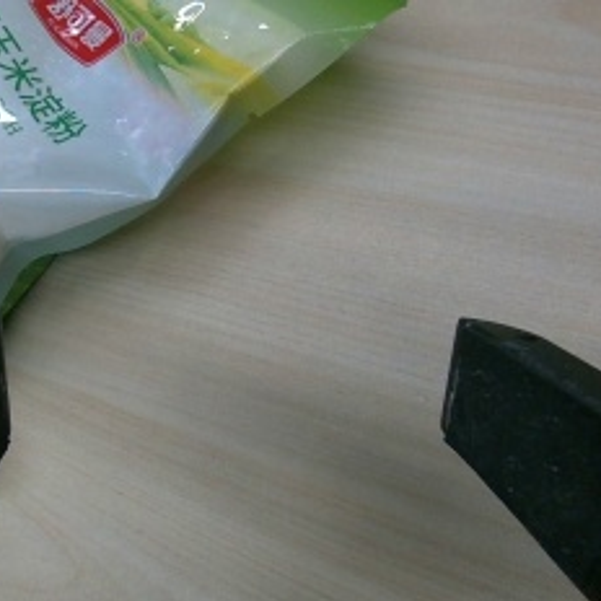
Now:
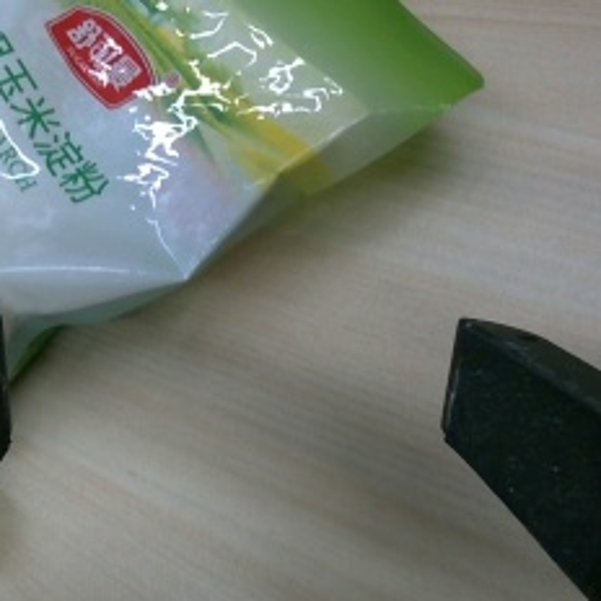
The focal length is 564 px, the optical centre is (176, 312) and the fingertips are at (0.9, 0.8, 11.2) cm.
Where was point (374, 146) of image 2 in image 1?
[312, 65]
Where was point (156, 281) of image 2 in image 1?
[131, 200]
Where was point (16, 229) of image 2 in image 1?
[5, 163]
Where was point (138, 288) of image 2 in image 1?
[116, 208]
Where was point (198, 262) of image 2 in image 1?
[166, 181]
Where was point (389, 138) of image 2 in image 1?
[325, 57]
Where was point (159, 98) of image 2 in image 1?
[129, 52]
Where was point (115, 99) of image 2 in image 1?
[90, 58]
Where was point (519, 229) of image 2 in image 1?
[450, 146]
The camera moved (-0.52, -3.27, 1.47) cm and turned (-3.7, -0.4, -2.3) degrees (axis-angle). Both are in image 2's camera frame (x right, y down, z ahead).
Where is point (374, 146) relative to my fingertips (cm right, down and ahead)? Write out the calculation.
In image 1: (312, 65)
Lens distortion: small
Corrected for the turn = (312, 65) rotated by (3.7, 0.4, 2.3) degrees = (331, 26)
Disparity in y = 26 - 146 = -120 px
Pixels from centre = 26 - 312 = -286 px
Depth = (focal length * move down - pixels from centre * move ahead) / disparity = (564 * (-3.27) - (-286) * 1.47) / (-120) = (-1844.28 - (-420.42)) / (-120) = -1423.86 / (-120) = 11.9 cm
Right of the camera = (x - centre x) * depth / focal length = (374 - 176) * 11.9 / 564 = 4.2 cm
Down from the camera = (y - centre y) * depth / focal length = (146 - 312) * 11.9 / 564 = -3.5 cm
From the fingertips = (right, down, depth) - fingertips = (4.2, -3.5, 11.9) - (0.9, 0.8, 11.2) = (3.3, -4.3, 0.7) cm
Is that point where the fingertips would close? no
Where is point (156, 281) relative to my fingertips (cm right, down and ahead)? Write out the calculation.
In image 1: (131, 200)
Lens distortion: small
Corrected for the turn = (131, 200) rotated by (3.7, 0.4, 2.3) degrees = (140, 160)
Disparity in y = 160 - 281 = -121 px
Pixels from centre = 160 - 312 = -152 px
Depth = (focal length * move down - pixels from centre * move ahead) / disparity = (564 * (-3.27) - (-152) * 1.47) / (-121) = (-1844.28 - (-223.44)) / (-121) = -1620.84 / (-121) = 13.4 cm
Right of the camera = (x - centre x) * depth / focal length = (156 - 176) * 13.4 / 564 = -0.5 cm
Down from the camera = (y - centre y) * depth / focal length = (281 - 312) * 13.4 / 564 = -0.7 cm
From the fingertips = (right, down, depth) - fingertips = (-0.5, -0.7, 13.4) - (0.9, 0.8, 11.2) = (-1.4, -1.5, 2.2) cm
Is that point where the fingertips would close? no
